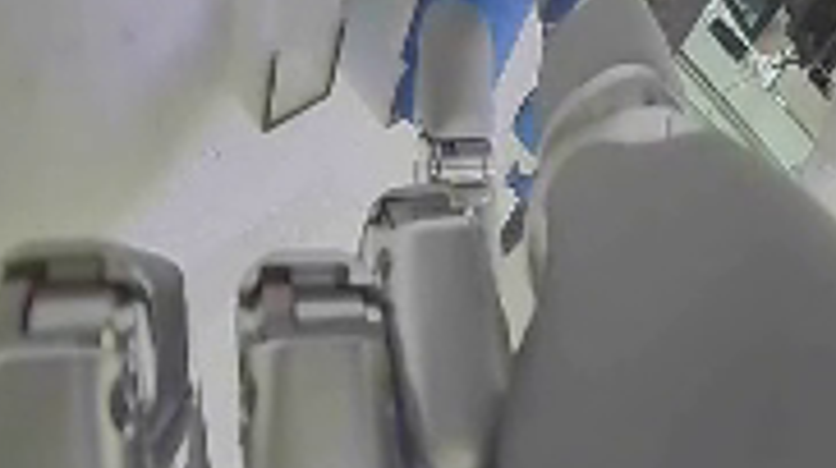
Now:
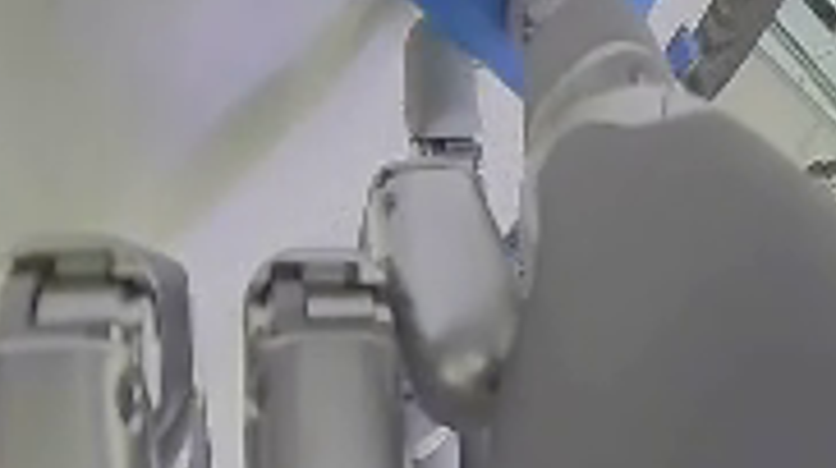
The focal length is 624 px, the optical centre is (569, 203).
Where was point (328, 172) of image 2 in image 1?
[133, 232]
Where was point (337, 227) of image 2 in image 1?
hidden
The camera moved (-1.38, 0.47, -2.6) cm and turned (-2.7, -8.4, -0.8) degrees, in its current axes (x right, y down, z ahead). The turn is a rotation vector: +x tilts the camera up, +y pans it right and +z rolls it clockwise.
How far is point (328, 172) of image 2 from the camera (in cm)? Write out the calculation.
Match in image 1: (133, 232)
Lens distortion: too large to triangulate
Depth by eye ~ 15.4 cm
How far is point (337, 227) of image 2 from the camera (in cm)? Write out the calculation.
Match in image 1: hidden, so can't triangulate
Depth by eye ~ 17.7 cm
